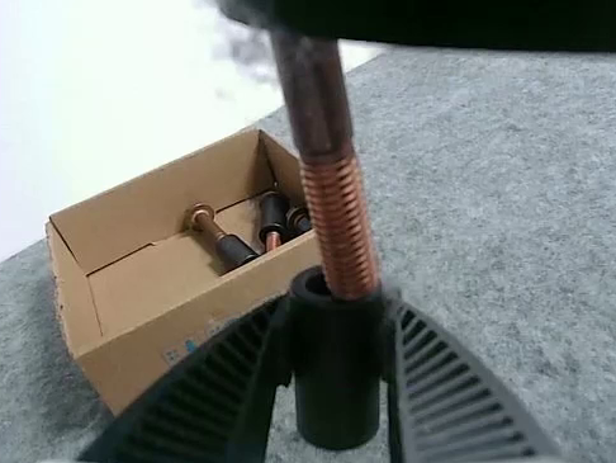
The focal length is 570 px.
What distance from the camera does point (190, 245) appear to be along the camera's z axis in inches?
16.48

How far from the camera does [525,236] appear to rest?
1.073ft

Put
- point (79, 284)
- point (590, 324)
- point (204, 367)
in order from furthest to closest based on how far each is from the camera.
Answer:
1. point (79, 284)
2. point (590, 324)
3. point (204, 367)

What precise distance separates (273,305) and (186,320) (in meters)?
0.160

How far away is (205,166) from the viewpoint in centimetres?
42.5

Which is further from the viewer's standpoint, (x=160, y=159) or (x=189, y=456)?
(x=160, y=159)

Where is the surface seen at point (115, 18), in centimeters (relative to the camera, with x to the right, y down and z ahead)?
(-16.2, -18.0, 48.8)

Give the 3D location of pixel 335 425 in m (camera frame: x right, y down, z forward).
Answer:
(0.006, 0.044, 0.132)

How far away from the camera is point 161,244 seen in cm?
42.6

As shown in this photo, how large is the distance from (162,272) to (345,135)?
12.34 inches

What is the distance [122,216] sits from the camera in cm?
40.7

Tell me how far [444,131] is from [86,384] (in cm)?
31.9

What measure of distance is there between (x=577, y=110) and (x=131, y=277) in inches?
13.95

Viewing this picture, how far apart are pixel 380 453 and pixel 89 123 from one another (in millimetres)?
385

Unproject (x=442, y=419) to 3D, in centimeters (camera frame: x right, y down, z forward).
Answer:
(2.2, 3.0, 9.1)

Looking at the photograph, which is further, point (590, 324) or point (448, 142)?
point (448, 142)

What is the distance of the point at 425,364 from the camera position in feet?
0.349

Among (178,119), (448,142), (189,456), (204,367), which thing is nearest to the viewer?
(189,456)

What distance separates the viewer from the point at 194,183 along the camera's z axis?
0.424 meters

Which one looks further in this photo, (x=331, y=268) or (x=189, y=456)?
(x=331, y=268)

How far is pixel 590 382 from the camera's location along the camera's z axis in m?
0.240

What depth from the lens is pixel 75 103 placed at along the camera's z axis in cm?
48.6

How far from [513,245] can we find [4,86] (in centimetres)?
39.6
